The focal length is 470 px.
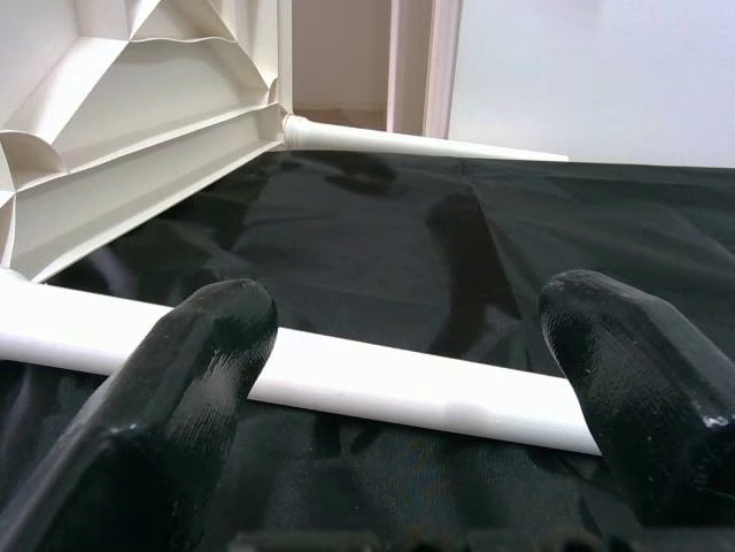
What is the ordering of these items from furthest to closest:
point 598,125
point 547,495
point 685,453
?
point 598,125 → point 547,495 → point 685,453

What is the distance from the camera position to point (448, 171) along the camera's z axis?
1.654 ft

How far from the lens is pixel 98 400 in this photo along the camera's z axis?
6.1 cm

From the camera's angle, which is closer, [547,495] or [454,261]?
[547,495]

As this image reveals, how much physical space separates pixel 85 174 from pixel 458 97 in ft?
1.619

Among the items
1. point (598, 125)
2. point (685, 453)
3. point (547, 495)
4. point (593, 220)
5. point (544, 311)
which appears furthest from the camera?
point (598, 125)

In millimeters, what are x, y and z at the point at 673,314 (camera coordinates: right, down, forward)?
(48, 6, 73)

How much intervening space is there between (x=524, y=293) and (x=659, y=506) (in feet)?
0.840

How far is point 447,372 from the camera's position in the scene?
0.635 feet

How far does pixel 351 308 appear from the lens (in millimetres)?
288

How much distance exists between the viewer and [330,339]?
203 mm

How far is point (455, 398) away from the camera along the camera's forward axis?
0.609 feet

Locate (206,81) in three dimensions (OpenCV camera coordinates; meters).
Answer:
(-0.159, -0.189, 0.449)

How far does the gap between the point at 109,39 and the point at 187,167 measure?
0.170 m

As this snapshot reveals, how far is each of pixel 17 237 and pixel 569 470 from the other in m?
0.305

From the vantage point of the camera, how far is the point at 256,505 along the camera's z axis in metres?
0.174

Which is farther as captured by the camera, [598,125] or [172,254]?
[598,125]

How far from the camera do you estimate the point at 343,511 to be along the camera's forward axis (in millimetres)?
173

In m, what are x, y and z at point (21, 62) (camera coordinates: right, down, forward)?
(-0.194, -0.119, 0.258)

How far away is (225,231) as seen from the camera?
1.212 ft

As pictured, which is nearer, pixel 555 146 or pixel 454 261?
pixel 454 261

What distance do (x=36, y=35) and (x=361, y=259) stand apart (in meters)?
0.234

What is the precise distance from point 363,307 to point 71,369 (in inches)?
6.10
